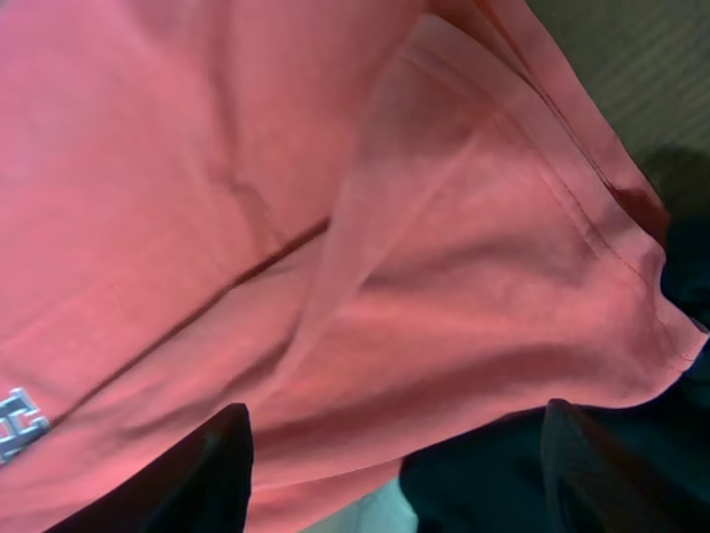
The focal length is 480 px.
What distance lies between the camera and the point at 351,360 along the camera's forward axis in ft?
0.740

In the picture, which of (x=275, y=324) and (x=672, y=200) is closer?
(x=672, y=200)

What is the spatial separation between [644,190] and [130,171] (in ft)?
0.772

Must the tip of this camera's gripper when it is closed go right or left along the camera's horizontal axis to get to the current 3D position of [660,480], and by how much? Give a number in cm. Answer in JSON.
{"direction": "right", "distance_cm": 3.3}

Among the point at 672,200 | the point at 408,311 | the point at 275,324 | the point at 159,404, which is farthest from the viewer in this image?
the point at 159,404

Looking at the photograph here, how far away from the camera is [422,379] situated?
21.6 centimetres

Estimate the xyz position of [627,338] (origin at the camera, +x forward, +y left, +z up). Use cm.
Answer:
(16.9, -10.1, -2.7)

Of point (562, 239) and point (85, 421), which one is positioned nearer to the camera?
point (562, 239)

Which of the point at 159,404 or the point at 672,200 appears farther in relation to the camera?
the point at 159,404

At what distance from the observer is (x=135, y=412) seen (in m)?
0.272

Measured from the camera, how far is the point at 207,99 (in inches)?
9.03

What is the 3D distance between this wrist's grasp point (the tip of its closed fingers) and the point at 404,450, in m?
0.120

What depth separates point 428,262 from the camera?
20.7 centimetres

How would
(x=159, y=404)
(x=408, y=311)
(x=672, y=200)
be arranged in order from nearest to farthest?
(x=672, y=200) → (x=408, y=311) → (x=159, y=404)

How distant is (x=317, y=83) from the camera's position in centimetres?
21.1

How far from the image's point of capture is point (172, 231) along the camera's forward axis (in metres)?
0.247

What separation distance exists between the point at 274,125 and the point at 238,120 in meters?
0.018

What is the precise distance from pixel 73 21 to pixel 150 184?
8.8 centimetres

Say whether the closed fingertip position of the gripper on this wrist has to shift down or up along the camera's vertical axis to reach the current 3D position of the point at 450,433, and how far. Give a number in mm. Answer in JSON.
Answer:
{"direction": "down", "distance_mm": 34}

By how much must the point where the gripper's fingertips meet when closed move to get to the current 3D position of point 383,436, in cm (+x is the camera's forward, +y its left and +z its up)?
(12.1, -0.6, -4.2)

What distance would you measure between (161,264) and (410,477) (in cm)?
15.9

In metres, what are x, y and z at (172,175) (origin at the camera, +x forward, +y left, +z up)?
(0.242, 0.089, 0.044)

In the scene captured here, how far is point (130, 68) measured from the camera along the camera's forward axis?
24.0 centimetres

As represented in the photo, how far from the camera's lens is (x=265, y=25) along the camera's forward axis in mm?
215

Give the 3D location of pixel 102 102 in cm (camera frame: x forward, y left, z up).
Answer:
(24.8, 12.5, 8.2)

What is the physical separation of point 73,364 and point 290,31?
216 millimetres

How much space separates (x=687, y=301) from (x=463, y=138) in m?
0.102
